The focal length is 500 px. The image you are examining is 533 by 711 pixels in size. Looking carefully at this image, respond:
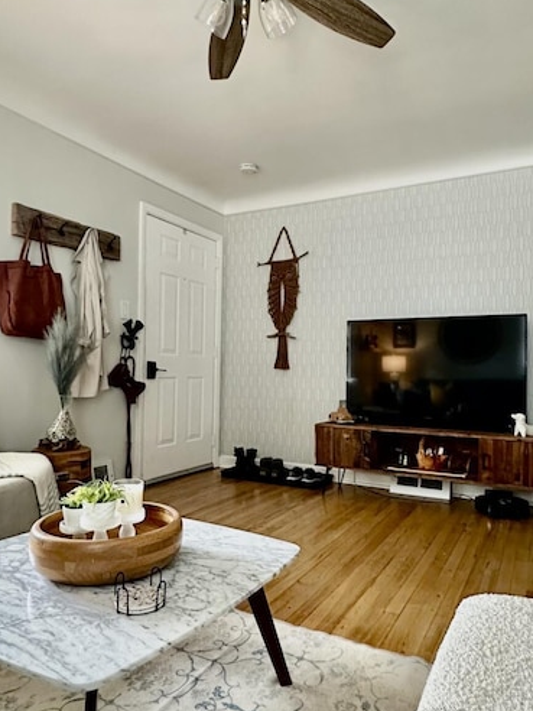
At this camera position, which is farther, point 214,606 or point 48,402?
point 48,402

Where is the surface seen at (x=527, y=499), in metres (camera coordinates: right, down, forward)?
(1.91, 1.05, 3.53)

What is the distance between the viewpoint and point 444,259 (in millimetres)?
3949

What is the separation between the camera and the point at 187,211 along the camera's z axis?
451 cm

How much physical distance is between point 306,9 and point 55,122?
2.14 meters

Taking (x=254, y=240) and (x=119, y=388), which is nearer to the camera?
(x=119, y=388)

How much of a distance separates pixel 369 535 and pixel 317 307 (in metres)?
2.16

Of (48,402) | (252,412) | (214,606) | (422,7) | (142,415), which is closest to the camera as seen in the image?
(214,606)

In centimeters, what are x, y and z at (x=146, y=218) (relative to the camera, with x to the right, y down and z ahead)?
(-95, -109, 405)

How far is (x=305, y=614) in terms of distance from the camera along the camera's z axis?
1.99 meters

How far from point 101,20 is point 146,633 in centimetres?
252

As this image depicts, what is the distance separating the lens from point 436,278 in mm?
3972

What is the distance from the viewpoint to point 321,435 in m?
3.95

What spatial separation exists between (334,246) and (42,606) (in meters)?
3.74

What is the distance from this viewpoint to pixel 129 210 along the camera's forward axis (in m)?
3.91

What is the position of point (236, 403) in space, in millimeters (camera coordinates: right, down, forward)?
(-281, 482, 4870)

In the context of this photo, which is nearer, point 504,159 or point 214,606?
point 214,606

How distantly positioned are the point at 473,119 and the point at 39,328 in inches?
119

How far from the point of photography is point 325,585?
2.25 m

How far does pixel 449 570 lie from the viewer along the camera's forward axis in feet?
7.91

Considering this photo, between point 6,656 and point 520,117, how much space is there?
368 centimetres

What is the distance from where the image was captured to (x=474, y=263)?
3.83 m

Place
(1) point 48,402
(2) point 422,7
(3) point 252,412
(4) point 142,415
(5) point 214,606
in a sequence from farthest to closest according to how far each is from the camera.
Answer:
(3) point 252,412
(4) point 142,415
(1) point 48,402
(2) point 422,7
(5) point 214,606
